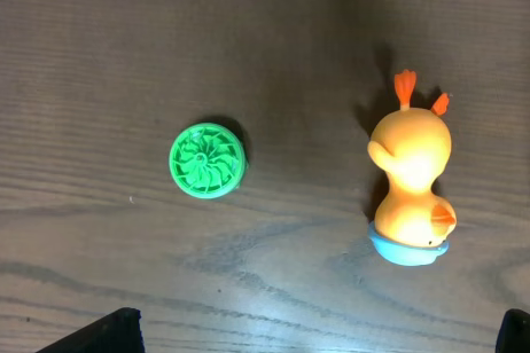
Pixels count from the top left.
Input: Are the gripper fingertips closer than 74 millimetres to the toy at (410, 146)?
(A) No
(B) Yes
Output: (A) No
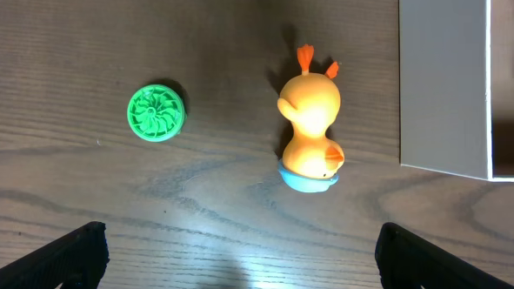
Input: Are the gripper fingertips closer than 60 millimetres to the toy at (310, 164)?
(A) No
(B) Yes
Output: (A) No
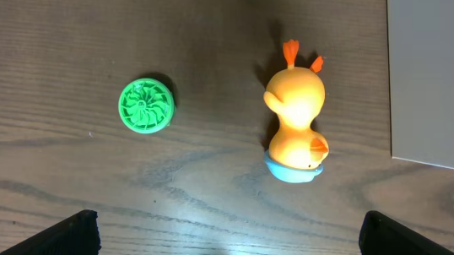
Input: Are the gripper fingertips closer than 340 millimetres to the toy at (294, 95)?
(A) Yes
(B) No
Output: (A) Yes
